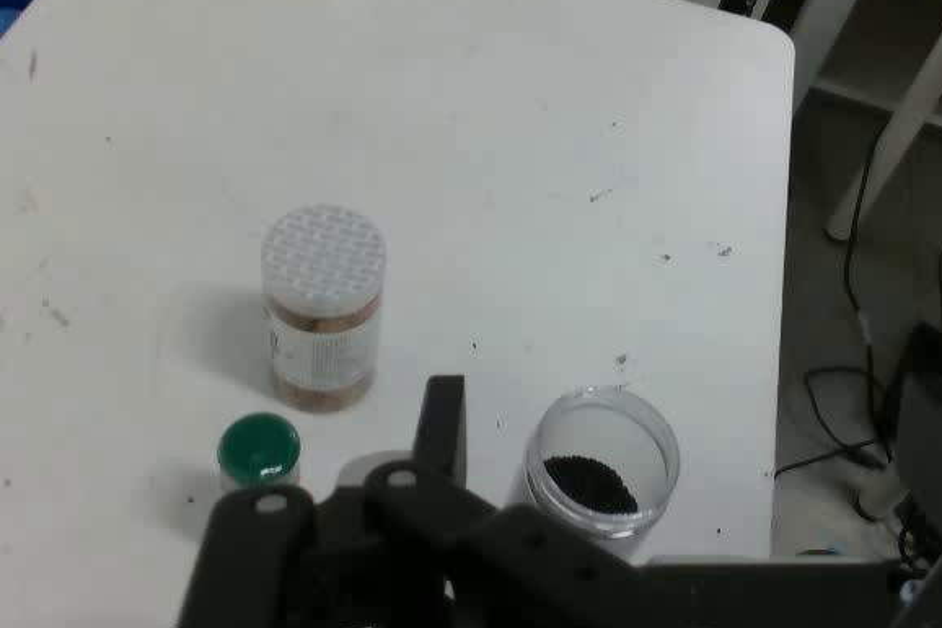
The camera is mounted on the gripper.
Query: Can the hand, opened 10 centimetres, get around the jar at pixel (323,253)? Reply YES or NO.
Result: YES
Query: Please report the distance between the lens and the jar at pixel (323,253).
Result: About 51 centimetres
